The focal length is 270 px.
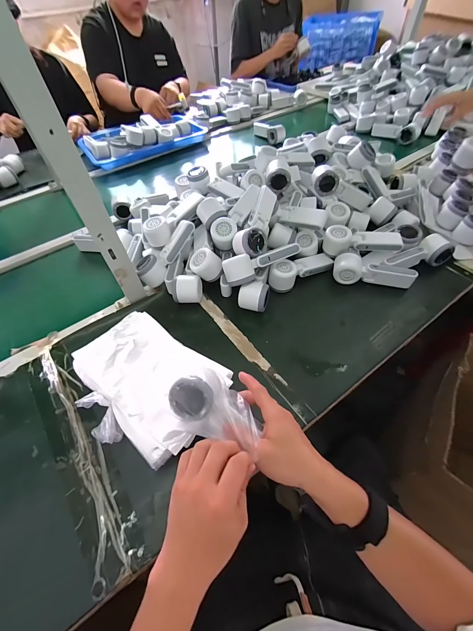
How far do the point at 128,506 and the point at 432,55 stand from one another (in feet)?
5.962

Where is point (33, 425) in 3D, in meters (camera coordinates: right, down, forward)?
(-0.340, 0.185, 0.460)

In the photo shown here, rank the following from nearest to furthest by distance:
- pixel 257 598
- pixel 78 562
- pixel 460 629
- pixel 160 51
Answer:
pixel 460 629
pixel 78 562
pixel 257 598
pixel 160 51

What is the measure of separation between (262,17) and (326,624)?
2.325m

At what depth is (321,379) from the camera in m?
0.484

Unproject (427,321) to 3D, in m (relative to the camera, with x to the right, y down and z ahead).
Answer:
(0.379, 0.011, 0.546)

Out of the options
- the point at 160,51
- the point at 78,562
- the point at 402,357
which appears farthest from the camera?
the point at 160,51

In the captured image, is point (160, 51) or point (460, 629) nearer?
point (460, 629)

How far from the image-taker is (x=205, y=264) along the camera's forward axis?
1.846ft

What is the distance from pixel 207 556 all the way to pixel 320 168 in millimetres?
764

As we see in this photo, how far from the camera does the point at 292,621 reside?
39.3cm

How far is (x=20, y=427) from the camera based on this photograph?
0.461m

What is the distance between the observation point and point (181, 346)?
48.9cm

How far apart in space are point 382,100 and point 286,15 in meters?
0.893

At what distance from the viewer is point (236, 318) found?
1.893 feet

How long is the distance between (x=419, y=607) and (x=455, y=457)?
103.6cm

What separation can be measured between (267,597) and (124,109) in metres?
1.738

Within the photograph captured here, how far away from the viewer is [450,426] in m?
0.566

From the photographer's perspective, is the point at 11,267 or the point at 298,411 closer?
the point at 298,411

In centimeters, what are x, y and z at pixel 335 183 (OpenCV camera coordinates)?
(23.7, -31.8, 66.0)

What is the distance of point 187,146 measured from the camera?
1121mm

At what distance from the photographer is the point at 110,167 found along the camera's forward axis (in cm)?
101.5

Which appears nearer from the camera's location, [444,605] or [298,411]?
[444,605]
